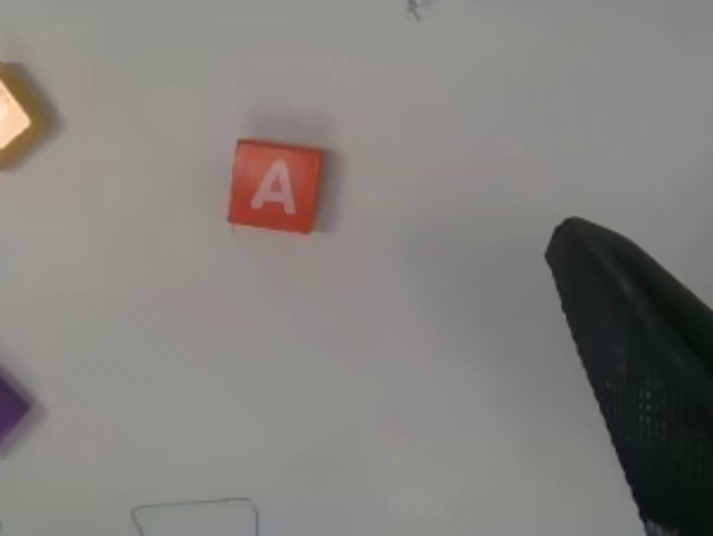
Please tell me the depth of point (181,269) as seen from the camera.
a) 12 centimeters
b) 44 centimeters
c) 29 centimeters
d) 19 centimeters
c
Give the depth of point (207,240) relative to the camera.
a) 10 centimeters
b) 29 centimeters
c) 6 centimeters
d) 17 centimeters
b
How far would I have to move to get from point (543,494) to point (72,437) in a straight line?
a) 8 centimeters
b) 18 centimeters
b
